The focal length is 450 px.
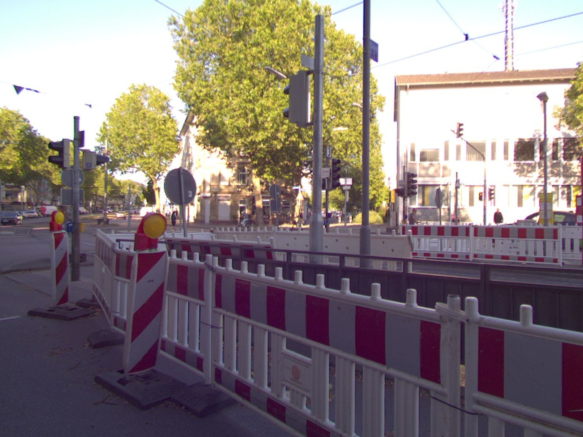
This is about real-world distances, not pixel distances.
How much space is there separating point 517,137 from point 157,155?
44.1m

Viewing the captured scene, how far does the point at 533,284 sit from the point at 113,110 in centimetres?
6764

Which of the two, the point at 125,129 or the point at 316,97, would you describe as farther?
the point at 125,129

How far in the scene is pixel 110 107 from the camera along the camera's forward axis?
66459 mm

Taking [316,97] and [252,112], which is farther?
[252,112]

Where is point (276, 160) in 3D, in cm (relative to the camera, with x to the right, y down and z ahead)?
(-147, -567, 4480)

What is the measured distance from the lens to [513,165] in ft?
118

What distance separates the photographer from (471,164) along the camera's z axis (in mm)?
36767

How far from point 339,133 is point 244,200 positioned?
1593cm

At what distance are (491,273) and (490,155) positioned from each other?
2851 cm

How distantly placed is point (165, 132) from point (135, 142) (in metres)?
4.32

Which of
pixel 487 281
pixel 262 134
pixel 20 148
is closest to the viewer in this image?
pixel 487 281

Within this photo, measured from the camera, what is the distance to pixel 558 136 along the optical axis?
35.3 metres

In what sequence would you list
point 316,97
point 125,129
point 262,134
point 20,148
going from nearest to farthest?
point 316,97 → point 262,134 → point 125,129 → point 20,148

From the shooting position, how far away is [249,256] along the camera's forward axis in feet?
17.8

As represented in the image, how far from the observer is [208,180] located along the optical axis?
5447cm

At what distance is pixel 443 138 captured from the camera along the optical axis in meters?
37.2

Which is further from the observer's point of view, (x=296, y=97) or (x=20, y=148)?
(x=20, y=148)

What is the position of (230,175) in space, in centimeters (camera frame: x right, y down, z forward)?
(-729, -510, 5364)

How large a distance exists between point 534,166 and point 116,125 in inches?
2029

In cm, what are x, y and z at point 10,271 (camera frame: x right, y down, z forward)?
(-648, 118, 1053)

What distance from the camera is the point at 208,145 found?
115ft

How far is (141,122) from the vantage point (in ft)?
191
